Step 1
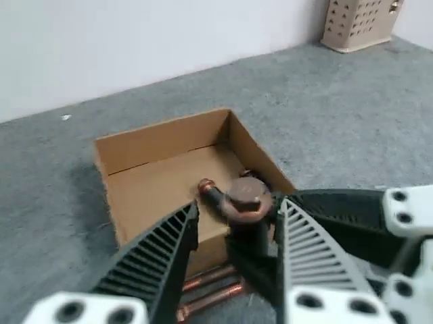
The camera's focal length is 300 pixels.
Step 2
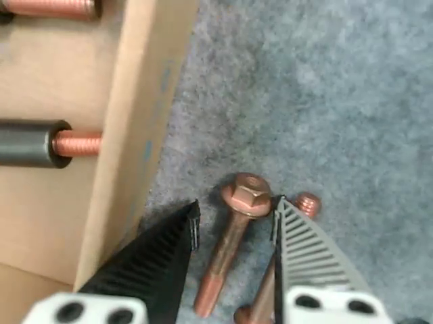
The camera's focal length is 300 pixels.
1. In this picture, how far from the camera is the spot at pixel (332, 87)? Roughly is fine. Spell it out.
Twelve centimetres
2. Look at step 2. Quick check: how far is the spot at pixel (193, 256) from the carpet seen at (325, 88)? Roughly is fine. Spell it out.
Ten centimetres
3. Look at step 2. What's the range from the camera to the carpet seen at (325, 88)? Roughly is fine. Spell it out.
Twelve centimetres
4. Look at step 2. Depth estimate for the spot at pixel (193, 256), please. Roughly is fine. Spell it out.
Fifteen centimetres
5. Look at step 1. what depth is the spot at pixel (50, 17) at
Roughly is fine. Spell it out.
Thirty-seven centimetres
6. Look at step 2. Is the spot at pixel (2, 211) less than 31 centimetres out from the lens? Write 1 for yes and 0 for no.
1
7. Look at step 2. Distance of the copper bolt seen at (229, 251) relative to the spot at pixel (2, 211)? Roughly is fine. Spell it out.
Eleven centimetres
